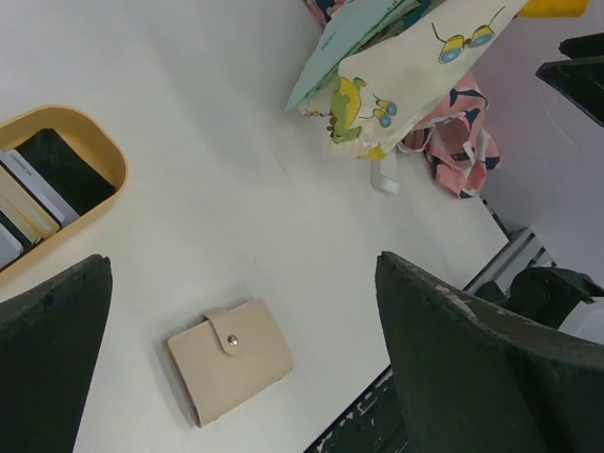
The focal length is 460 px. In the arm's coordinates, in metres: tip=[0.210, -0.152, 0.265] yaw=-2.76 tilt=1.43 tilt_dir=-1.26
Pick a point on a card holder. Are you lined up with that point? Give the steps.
Card holder: pixel (83, 136)
Going straight down, the gripper lands at: (85, 378)
Error right in the image ≈ -0.040 m
Error up in the image ≈ 0.200 m
Image right, in the arm's axes = (cos(yaw), sin(yaw)) = (cos(-2.76), sin(-2.76)) = (-0.928, -0.372)
Image up, in the arm's axes = (-sin(yaw), cos(yaw)) = (0.372, -0.928)
Move = error right * image right + error up * image up = -0.040 * (-0.928, -0.372) + 0.200 * (0.372, -0.928) = (0.112, -0.171) m
Goal = tip + move = (0.210, -0.152) + (0.112, -0.171) = (0.322, -0.323) m
Distance to move = sqrt(0.112^2 + (-0.171)^2) = 0.204 m
Lined up (within 0.02 m)? 0.204 >= 0.02, so no
